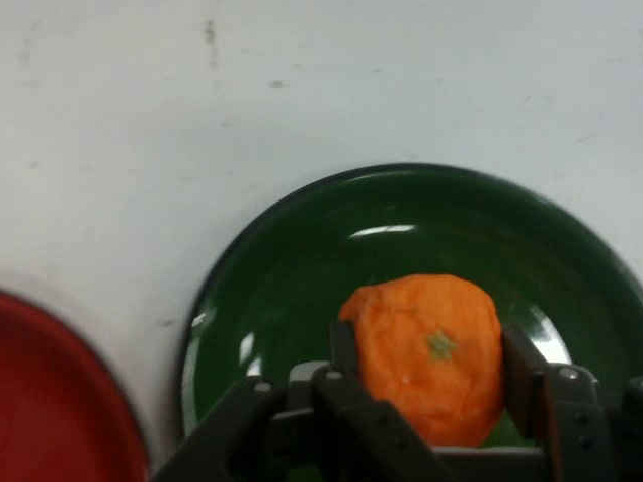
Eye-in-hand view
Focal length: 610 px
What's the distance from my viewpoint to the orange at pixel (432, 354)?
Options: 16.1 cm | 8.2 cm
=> 16.1 cm
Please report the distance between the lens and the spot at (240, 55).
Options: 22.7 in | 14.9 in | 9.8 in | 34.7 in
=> 14.9 in
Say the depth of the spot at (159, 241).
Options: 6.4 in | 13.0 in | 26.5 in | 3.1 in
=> 13.0 in
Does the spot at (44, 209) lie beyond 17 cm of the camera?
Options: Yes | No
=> Yes
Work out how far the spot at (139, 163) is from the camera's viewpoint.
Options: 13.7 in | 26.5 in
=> 13.7 in
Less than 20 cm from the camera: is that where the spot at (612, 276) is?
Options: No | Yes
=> No
